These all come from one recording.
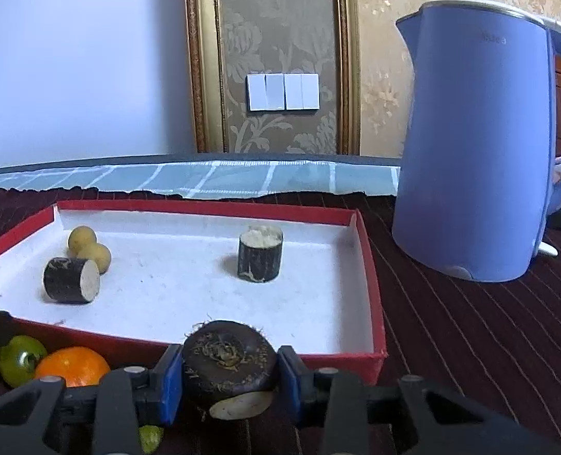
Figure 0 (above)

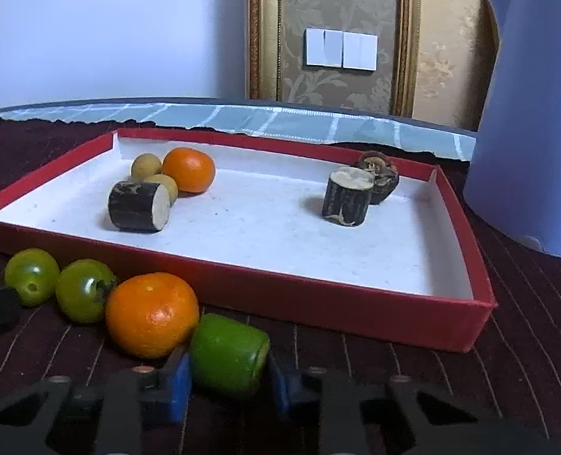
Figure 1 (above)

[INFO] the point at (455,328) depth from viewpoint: 0.168 meters.
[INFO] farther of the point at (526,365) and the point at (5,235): The point at (5,235).
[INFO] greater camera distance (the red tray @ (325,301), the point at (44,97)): The point at (44,97).
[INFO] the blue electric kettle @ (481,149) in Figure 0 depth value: 0.271 meters.
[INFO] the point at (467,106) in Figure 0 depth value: 0.268 meters.
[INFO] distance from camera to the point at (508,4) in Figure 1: 0.252 meters.
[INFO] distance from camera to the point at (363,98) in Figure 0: 0.994 meters.
